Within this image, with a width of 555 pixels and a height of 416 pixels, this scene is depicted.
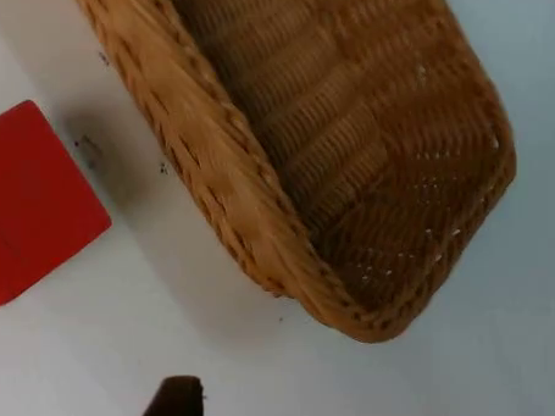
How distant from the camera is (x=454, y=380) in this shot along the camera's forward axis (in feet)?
1.464

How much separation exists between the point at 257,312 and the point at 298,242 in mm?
75

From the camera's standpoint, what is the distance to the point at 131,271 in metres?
0.313

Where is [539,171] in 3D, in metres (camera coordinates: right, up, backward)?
(0.199, 0.028, -0.584)

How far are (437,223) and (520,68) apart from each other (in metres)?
0.285

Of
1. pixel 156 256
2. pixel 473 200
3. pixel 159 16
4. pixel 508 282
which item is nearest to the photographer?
pixel 159 16

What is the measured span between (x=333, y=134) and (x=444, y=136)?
6.4 cm

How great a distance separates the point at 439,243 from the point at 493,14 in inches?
12.14

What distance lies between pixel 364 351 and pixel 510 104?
0.269 metres

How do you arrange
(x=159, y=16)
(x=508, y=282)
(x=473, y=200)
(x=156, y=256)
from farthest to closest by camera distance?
(x=508, y=282), (x=473, y=200), (x=156, y=256), (x=159, y=16)

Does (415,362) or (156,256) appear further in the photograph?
(415,362)

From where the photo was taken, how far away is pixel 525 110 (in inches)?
23.34

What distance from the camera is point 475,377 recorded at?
46.1 cm

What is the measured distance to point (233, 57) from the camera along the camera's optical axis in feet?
1.258

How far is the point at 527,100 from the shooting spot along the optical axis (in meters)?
0.599

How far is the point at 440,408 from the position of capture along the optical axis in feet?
1.416

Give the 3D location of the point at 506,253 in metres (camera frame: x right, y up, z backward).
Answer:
(0.156, -0.031, -0.523)

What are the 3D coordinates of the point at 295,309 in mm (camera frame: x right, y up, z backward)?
(9, -51, -373)

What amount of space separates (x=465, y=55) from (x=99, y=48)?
7.90 inches

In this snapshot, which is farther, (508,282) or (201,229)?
(508,282)

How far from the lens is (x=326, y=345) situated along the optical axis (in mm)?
381

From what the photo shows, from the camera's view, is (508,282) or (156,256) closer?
(156,256)

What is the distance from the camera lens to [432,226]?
14.57 inches
